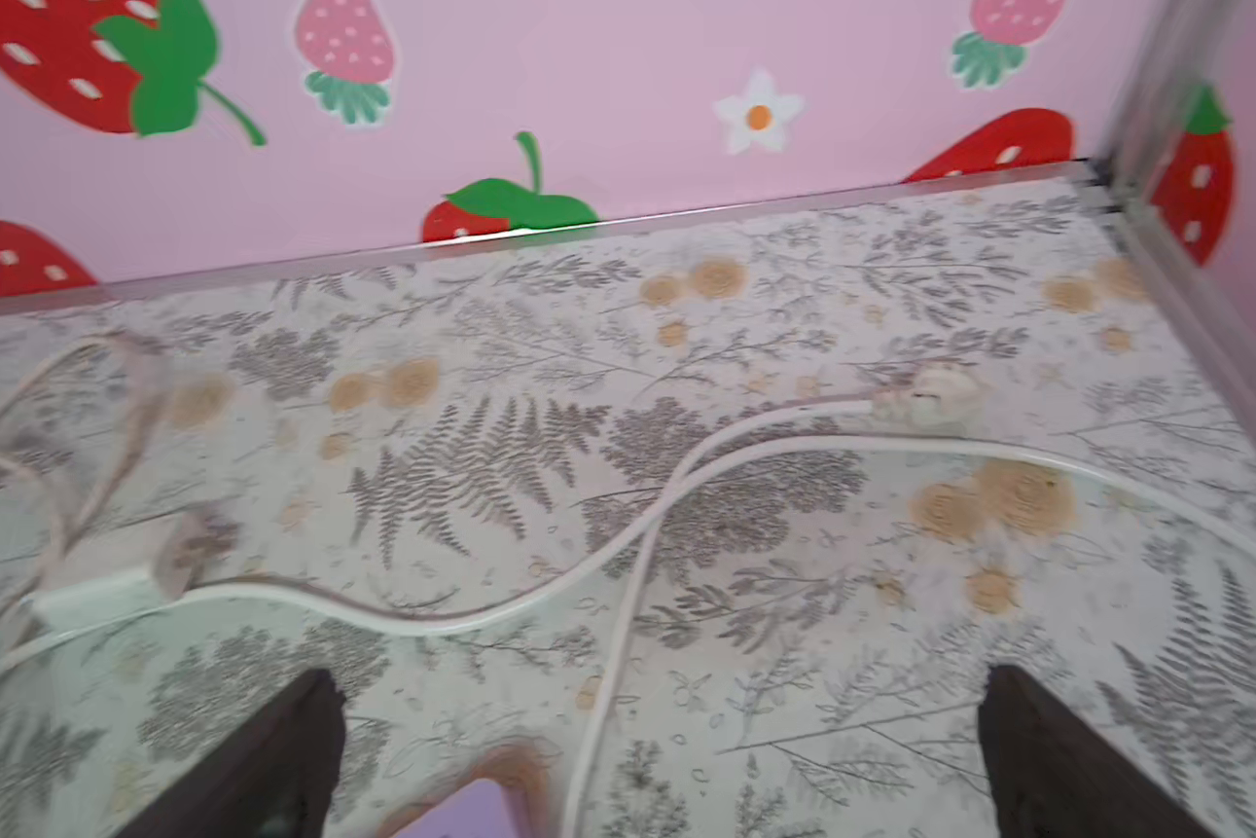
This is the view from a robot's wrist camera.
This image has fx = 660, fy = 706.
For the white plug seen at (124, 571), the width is 43 mm.
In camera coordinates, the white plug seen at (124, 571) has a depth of 330 mm.
